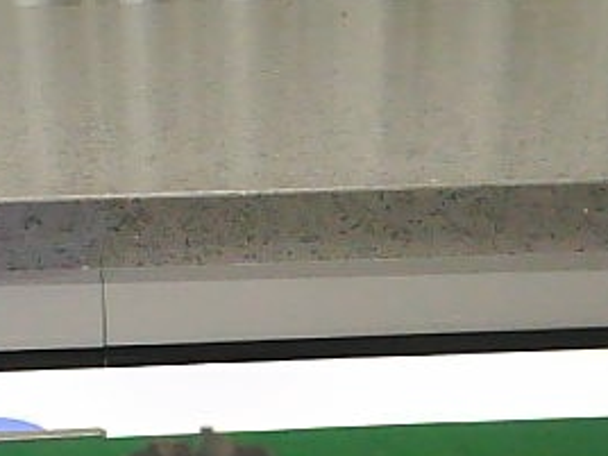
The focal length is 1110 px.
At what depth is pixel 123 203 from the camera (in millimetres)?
538

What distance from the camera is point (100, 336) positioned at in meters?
0.575

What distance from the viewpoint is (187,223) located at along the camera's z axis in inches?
21.48

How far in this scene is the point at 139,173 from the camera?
0.570m

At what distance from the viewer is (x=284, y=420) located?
1.690 ft

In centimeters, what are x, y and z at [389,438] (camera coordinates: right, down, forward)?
(2.8, 7.1, 37.7)

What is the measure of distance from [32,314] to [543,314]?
26.7 cm

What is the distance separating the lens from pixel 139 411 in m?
0.522

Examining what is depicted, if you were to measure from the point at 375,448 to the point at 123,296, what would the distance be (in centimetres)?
22.7

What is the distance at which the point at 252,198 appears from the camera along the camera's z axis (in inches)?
21.44

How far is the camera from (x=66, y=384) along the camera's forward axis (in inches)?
21.61

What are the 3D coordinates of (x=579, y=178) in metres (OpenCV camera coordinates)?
(0.134, -0.024, 0.564)

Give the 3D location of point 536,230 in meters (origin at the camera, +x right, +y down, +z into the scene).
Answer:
(0.114, 0.001, 0.569)

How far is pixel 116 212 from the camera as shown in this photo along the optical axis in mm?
539
